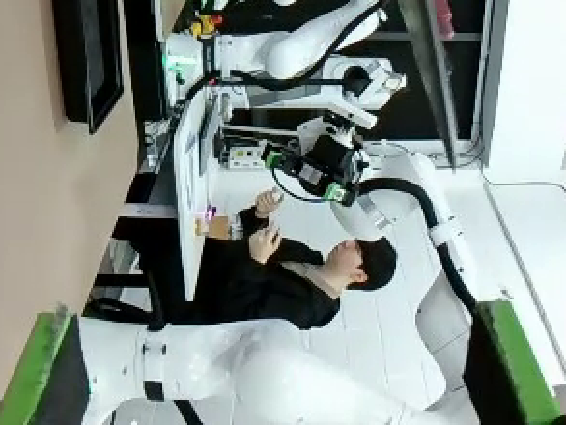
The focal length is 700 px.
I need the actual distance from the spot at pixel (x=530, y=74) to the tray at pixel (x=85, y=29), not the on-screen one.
462cm.
